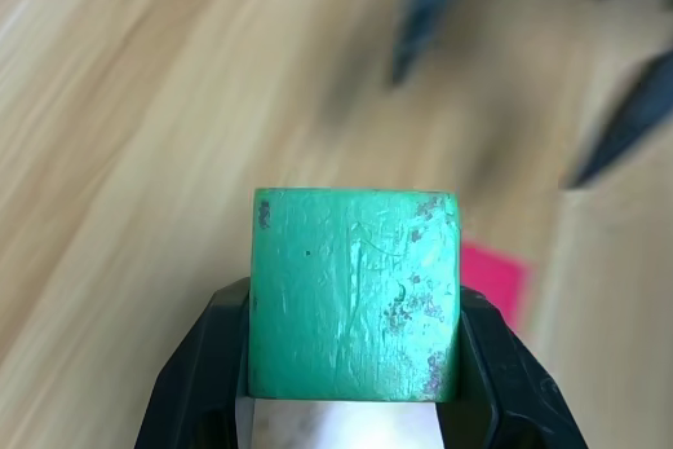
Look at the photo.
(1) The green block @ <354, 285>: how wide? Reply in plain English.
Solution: That'd be about 38 millimetres.
